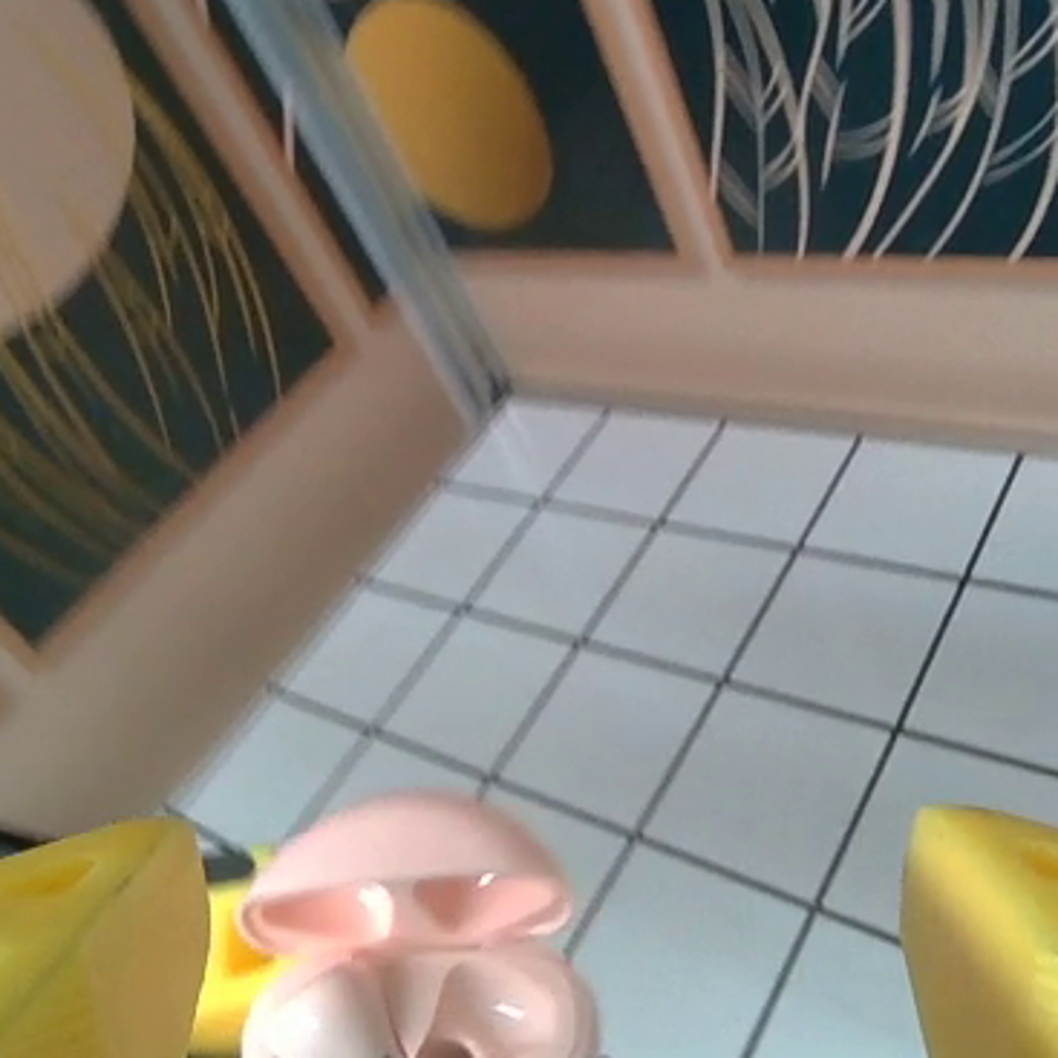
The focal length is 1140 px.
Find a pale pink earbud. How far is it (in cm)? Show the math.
Location: (332, 1030)
Endpoints: (286, 1003), (397, 1037)
Size in the image = √((397 − 286)² + (1037 − 1003)²) = 116 px
True size ≈ 1.6 cm
Distance = focal length × true size / size in the image = 1140 × 1.6 / 116 = 15.7 cm
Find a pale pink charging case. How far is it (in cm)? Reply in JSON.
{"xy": [422, 895], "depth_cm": 15.6}
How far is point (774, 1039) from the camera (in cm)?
47.7
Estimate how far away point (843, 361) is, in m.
0.741
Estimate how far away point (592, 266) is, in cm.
81.7
